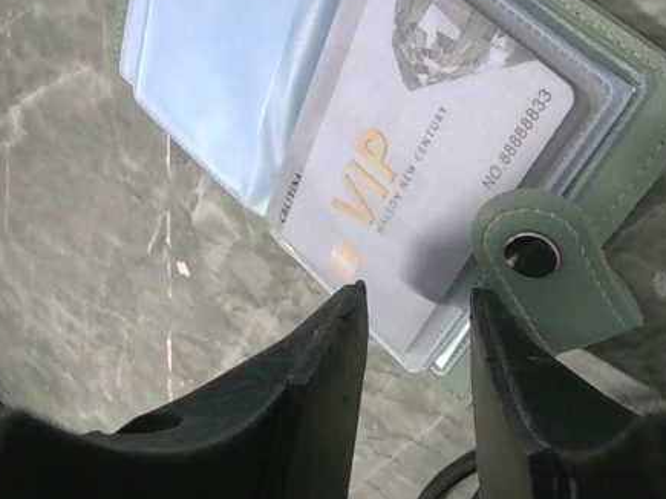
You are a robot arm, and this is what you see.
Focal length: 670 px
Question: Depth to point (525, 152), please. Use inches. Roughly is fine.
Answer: approx. 5 inches

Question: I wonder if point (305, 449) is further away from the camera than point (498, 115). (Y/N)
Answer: N

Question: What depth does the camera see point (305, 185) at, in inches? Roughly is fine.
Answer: approx. 7 inches

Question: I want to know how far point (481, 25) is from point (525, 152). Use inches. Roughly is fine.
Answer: approx. 1 inch

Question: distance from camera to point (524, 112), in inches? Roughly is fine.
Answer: approx. 5 inches

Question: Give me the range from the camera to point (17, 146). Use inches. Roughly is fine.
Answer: approx. 13 inches

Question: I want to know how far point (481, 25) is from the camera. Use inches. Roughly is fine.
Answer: approx. 5 inches

